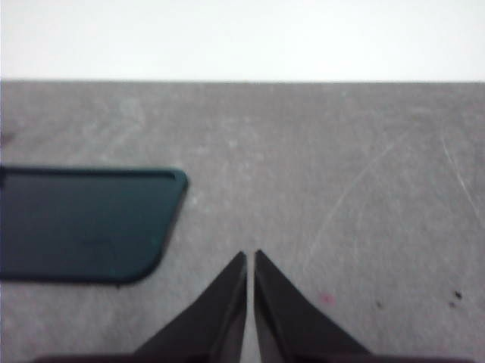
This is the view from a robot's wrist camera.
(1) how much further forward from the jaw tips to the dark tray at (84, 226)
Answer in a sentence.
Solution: The approach-axis offset between the TCP and the dark tray at (84, 226) is 17.8 centimetres.
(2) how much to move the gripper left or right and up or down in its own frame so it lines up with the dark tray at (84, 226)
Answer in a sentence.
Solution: In gripper coordinates, pointing the fingers straight at the dark tray at (84, 226) calls for a shift of 15.3 centimetres left and 8.3 centimetres down.
